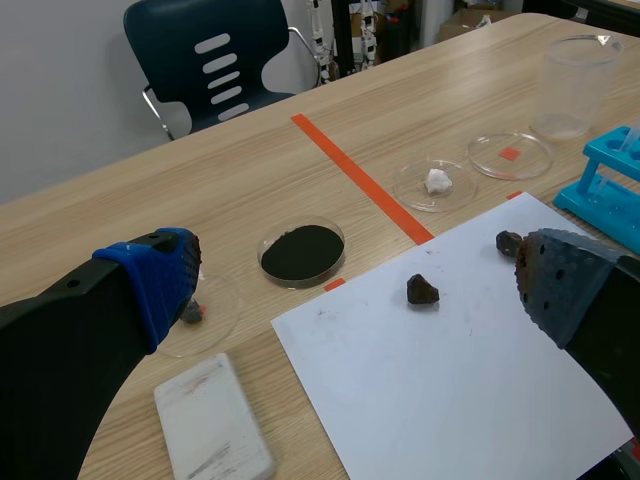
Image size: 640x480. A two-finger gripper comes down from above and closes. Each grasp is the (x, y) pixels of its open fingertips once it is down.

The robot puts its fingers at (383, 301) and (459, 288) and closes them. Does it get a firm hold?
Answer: Yes

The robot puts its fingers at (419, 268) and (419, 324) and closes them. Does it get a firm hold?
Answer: Yes

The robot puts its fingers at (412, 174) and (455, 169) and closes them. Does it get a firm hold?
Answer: No

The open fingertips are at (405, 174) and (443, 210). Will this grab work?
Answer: No

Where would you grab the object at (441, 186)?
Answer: [[415, 183], [460, 185]]

